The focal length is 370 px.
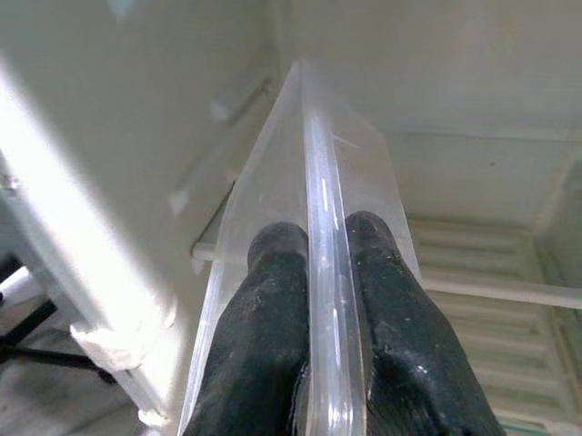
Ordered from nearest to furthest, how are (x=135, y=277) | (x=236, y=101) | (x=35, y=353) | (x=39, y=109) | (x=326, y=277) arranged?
1. (x=326, y=277)
2. (x=39, y=109)
3. (x=135, y=277)
4. (x=236, y=101)
5. (x=35, y=353)

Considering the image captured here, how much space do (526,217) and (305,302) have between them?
47.7cm

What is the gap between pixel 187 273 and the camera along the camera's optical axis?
0.270 meters

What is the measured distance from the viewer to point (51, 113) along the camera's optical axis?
15.3 cm

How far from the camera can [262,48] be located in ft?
1.151

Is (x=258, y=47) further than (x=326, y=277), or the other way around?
(x=258, y=47)

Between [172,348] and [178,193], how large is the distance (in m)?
0.112

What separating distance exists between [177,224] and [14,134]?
0.403 ft

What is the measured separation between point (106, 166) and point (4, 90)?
0.057m

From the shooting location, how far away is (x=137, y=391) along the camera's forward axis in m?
0.240

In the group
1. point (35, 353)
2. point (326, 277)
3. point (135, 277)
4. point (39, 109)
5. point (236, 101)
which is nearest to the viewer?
point (326, 277)

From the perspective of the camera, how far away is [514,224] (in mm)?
453

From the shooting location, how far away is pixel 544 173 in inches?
15.90

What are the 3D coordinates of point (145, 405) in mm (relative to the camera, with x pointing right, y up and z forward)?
(-100, -134, 253)

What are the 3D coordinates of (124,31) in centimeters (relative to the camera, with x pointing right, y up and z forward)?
(-8.6, 9.5, 18.9)

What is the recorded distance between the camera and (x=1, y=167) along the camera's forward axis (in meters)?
0.137

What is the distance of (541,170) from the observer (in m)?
0.401

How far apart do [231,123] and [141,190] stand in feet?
0.400

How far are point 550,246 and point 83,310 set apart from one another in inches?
18.88

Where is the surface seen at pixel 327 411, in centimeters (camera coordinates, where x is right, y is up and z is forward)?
(0.6, -3.3, 6.1)

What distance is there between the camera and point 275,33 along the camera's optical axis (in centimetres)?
36.8

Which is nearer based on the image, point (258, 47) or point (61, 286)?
point (61, 286)
